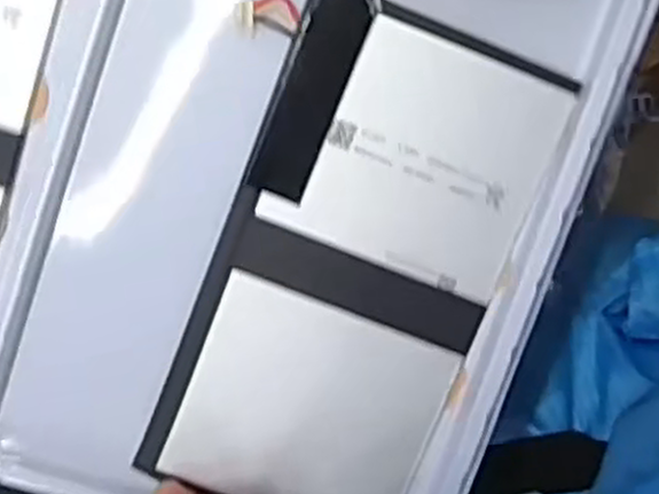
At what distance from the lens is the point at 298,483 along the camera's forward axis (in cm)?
30.5

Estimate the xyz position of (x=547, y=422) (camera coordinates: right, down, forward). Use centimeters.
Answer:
(11.7, 9.4, 47.2)

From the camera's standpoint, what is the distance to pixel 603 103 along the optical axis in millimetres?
281

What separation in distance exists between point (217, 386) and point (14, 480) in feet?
0.24

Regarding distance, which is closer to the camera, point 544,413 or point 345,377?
point 345,377

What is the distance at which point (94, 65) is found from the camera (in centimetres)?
28.4

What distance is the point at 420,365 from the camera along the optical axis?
301 mm

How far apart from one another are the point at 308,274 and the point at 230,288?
26 mm

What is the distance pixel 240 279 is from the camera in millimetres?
293

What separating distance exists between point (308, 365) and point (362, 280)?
34 millimetres

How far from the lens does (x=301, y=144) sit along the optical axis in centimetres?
28.7

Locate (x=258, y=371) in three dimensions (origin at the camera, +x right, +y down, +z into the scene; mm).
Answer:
(-24, 42, 298)

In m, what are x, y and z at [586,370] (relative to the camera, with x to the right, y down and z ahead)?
(0.140, 0.067, 0.479)

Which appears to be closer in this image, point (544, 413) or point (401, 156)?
point (401, 156)

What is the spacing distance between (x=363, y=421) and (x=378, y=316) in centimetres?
3.7

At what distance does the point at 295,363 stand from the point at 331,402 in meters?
0.02

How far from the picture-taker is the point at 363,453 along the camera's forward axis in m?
0.30

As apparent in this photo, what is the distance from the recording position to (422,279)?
294 mm

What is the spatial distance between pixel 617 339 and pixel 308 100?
0.890 ft

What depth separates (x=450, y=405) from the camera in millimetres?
302
